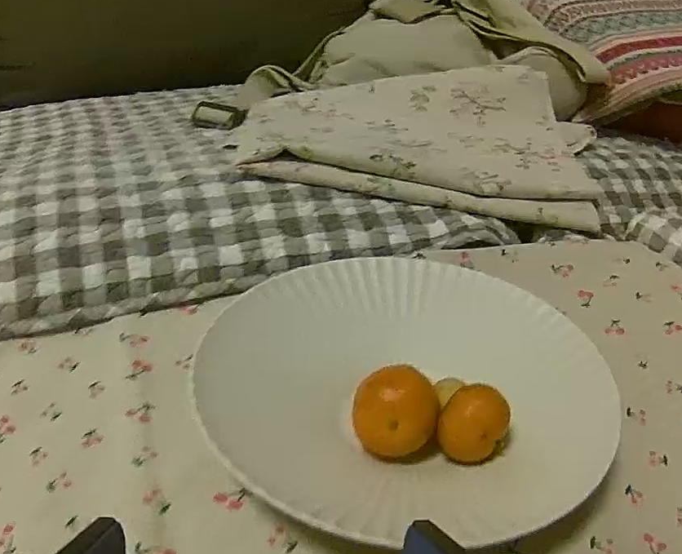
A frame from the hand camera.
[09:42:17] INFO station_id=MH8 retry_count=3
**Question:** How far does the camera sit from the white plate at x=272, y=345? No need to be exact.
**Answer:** 326 millimeters

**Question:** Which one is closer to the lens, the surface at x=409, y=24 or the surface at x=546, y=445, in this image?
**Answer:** The surface at x=546, y=445

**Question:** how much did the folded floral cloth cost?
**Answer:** i can't tell the price of the cloth from a photo.

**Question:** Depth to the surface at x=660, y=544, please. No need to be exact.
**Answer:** 245 millimeters

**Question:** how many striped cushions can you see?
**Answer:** there's one striped cushion.

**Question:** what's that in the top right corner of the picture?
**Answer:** a patterned, striped cushion

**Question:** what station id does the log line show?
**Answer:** MH8

